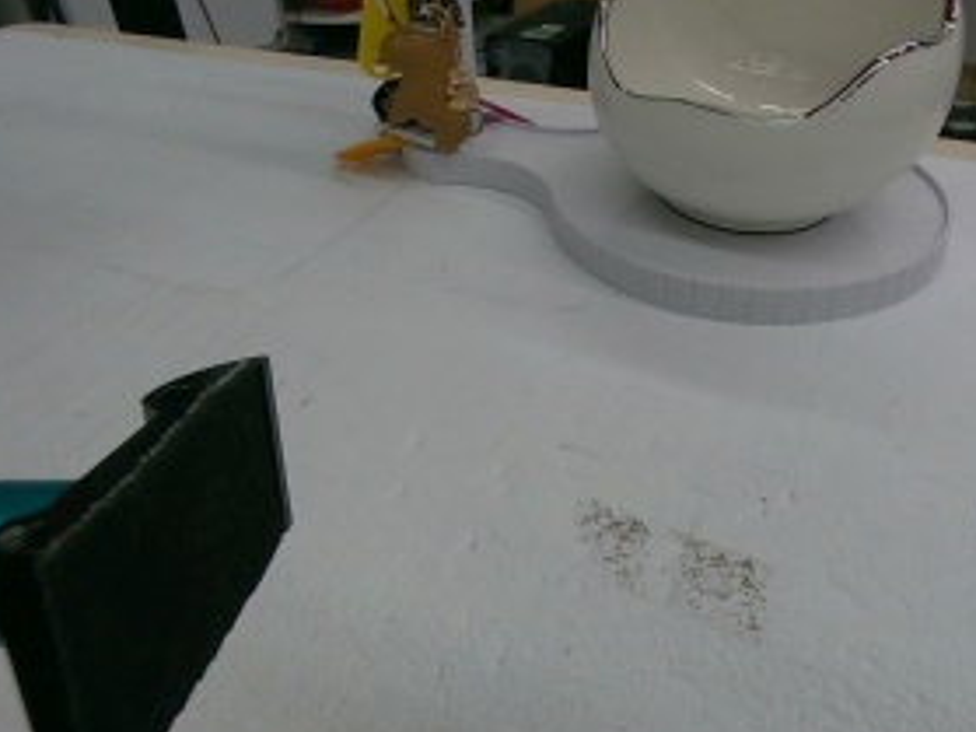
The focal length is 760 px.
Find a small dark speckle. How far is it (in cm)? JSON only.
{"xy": [669, 551], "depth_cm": 19.5}
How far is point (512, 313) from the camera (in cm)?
27.9
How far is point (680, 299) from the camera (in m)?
0.277
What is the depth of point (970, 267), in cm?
30.2
